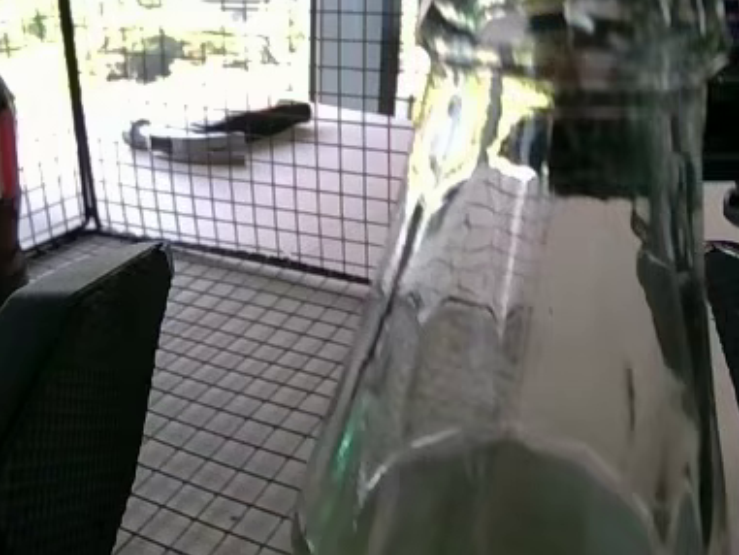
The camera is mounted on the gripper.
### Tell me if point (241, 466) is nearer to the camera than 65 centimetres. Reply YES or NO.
YES

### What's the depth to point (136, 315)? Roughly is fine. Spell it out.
Eight centimetres

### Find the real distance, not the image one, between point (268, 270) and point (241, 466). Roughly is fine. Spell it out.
Sixteen centimetres

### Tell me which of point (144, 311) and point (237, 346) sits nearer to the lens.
Point (144, 311)

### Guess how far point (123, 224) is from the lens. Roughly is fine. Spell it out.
Forty-four centimetres

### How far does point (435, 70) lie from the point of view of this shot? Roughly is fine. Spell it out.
Eight centimetres

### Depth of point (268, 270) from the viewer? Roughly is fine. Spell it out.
Forty centimetres

